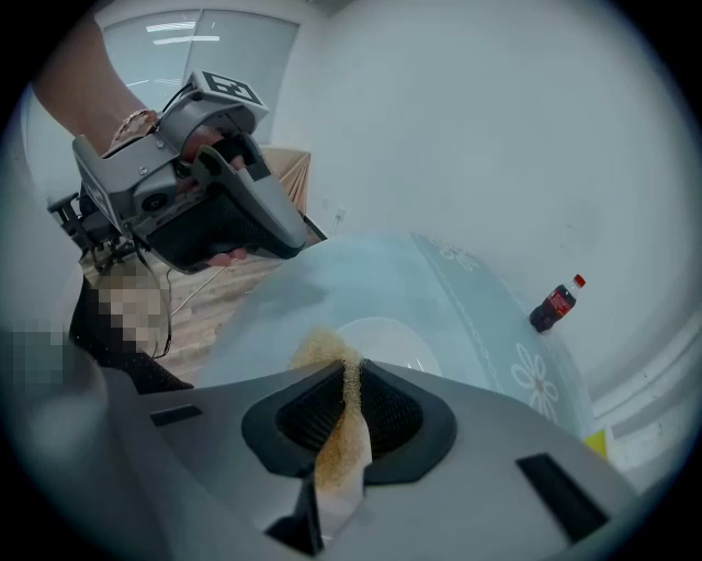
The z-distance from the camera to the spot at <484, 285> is 33.4cm.
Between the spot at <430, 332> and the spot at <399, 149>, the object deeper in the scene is the spot at <399, 149>.
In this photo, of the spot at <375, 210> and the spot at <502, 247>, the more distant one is the spot at <375, 210>.
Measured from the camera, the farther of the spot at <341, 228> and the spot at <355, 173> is the spot at <341, 228>.
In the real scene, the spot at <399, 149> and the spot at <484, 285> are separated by 84.7cm, point to point.
